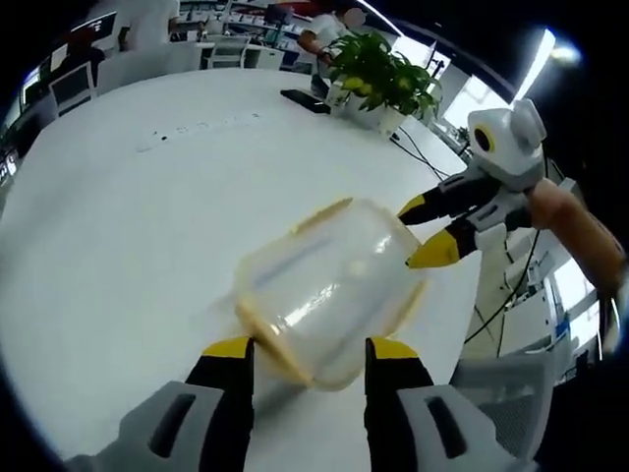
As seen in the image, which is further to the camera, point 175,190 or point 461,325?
point 461,325

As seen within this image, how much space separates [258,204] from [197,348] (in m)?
0.179

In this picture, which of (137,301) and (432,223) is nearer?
(137,301)

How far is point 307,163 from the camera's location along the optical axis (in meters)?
0.336

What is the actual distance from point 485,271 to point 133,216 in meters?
3.174

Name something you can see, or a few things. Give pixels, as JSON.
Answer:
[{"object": "round white bench", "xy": [119, 226]}]

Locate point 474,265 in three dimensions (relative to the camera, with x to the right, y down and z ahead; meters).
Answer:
(0.397, 0.053, 0.389)

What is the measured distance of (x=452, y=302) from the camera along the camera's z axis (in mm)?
287

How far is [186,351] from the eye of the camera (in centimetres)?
13.5

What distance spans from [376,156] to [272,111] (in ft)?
0.913

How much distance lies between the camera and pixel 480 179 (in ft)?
0.500

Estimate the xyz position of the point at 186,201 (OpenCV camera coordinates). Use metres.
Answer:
(-0.149, -0.050, 0.213)

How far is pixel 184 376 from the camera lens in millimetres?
122

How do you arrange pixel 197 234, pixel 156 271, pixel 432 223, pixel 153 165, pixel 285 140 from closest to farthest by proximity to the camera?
pixel 156 271, pixel 197 234, pixel 153 165, pixel 285 140, pixel 432 223

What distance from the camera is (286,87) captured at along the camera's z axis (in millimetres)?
602

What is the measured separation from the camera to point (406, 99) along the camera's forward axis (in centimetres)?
46.4

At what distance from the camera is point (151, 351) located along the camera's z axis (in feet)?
0.395

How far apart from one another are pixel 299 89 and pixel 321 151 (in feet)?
1.511
